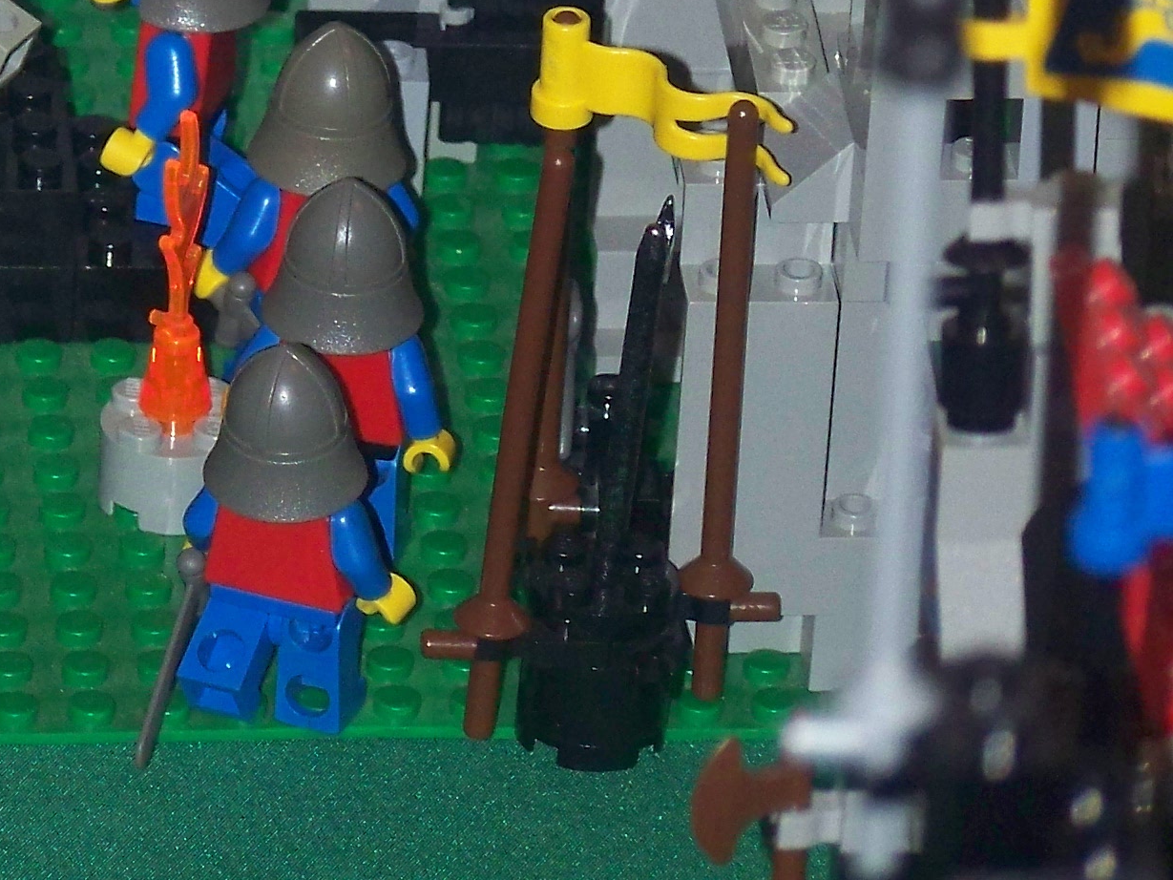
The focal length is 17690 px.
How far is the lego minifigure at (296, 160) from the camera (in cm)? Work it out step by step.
Edges: (365, 36), (260, 289)
Physical size ≈ 2.9 cm
Apparent size = √((365 - 260)² + (289 - 36)²) = 274 px
Depth = focal length · physical size / apparent size = 17690 · 2.9 / 274 = 187.2 cm
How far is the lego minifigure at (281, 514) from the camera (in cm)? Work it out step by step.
Edges: (307, 346), (289, 725)
Physical size ≈ 4.0 cm
Apparent size = √((307 - 289)² + (725 - 346)²) = 379 px
Depth = focal length · physical size / apparent size = 17690 · 4.0 / 379 = 186.7 cm
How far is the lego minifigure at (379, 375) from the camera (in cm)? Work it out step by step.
Edges: (339, 181), (396, 552)
Physical size ≈ 4.0 cm
Apparent size = √((396 - 339)² + (552 - 181)²) = 375 px
Depth = focal length · physical size / apparent size = 17690 · 4.0 / 375 = 188.7 cm
